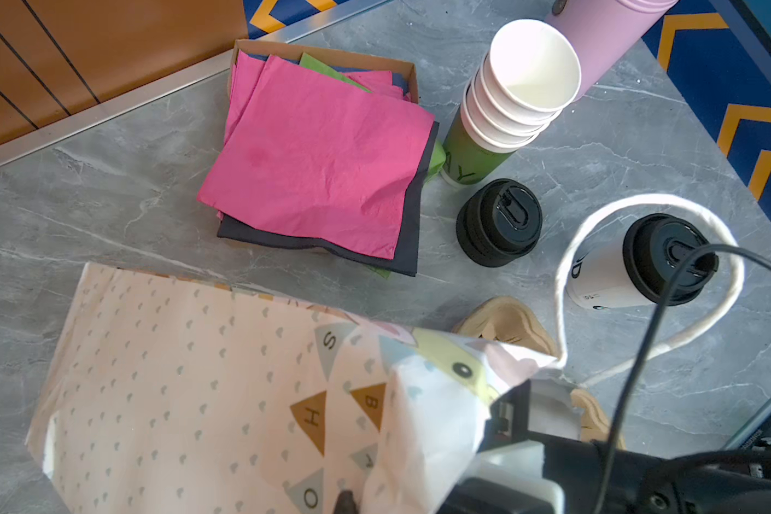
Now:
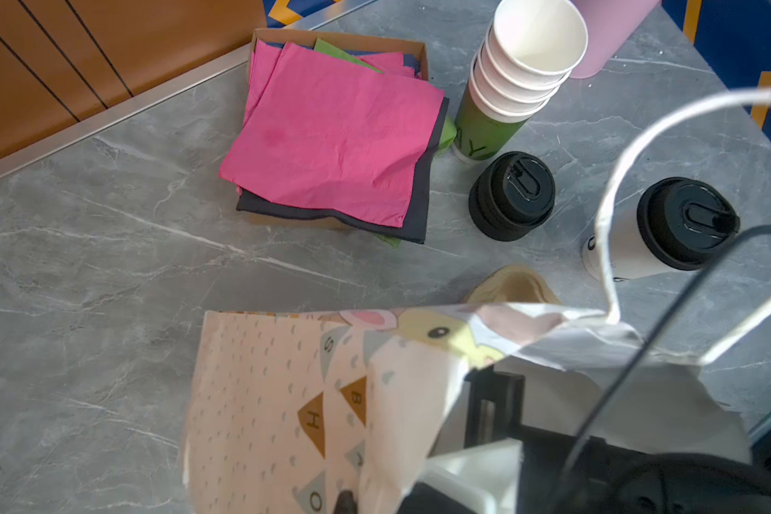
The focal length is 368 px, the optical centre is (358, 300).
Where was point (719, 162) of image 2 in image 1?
[691, 191]
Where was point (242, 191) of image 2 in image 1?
[223, 216]
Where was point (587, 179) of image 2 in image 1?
[570, 205]
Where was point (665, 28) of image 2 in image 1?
[642, 57]
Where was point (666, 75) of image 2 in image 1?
[643, 103]
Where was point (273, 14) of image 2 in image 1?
[255, 21]
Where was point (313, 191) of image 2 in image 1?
[299, 216]
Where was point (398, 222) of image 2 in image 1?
[389, 254]
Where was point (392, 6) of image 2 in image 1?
[379, 20]
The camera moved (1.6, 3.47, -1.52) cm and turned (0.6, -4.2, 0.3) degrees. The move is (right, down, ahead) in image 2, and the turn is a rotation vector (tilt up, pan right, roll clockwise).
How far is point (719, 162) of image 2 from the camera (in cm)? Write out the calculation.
Match in image 1: (691, 191)
Lens distortion: small, but non-square pixels can throw off triangulation
Depth: about 51.1 cm
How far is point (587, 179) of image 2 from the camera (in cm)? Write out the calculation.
Match in image 1: (570, 205)
Lens distortion: small, but non-square pixels can throw off triangulation
Depth: about 49.1 cm
